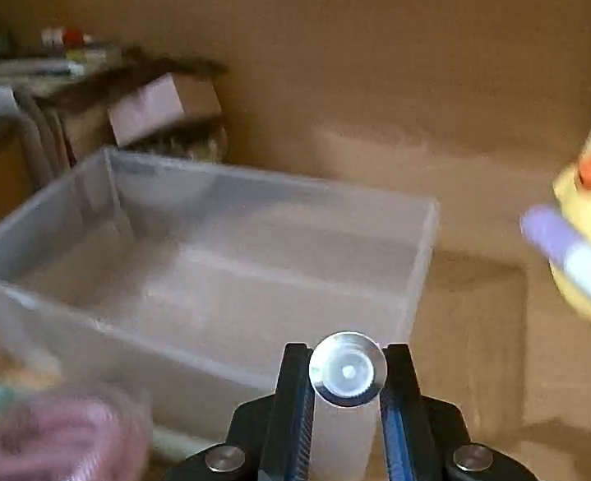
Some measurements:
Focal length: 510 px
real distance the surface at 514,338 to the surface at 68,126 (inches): 14.8
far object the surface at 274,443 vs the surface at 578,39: surface at 578,39
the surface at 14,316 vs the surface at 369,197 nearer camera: surface at 14,316
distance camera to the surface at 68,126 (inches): 15.2
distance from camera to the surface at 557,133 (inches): 14.3
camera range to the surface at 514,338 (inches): 11.9
